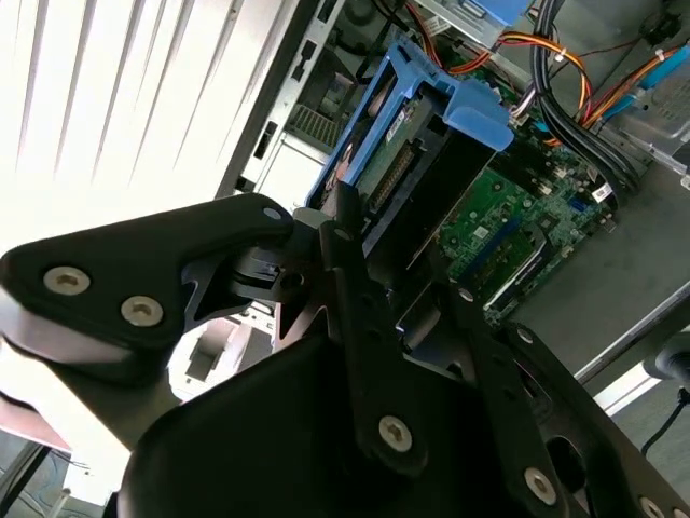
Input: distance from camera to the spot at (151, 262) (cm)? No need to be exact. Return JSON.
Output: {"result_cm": 8}
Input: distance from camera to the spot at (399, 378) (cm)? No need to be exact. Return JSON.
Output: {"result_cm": 8}
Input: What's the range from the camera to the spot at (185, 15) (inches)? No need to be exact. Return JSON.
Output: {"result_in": 15}
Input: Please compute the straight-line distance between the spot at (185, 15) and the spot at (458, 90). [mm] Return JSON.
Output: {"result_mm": 364}
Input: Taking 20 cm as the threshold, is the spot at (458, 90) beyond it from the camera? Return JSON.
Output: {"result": false}
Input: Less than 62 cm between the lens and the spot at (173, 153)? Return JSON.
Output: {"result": true}
